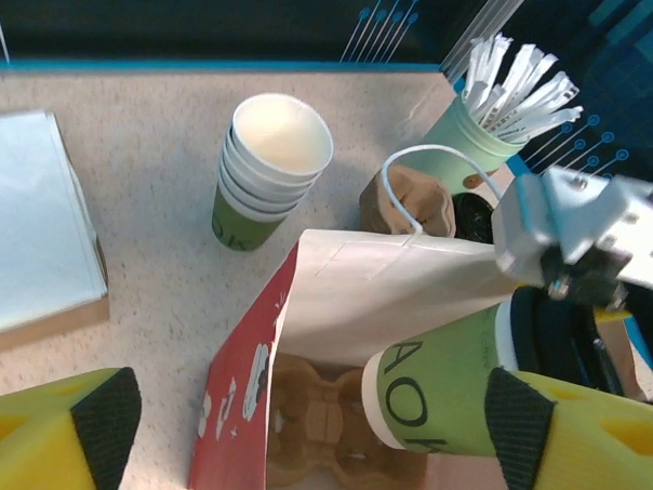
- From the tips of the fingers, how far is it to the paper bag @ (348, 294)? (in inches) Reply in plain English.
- The fingertips are 7.0 inches from the paper bag @ (348, 294).
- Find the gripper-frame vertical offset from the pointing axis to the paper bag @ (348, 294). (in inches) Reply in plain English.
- The TCP, moving up or down in gripper coordinates to center on the paper bag @ (348, 294), needs to go 3.2 inches down.
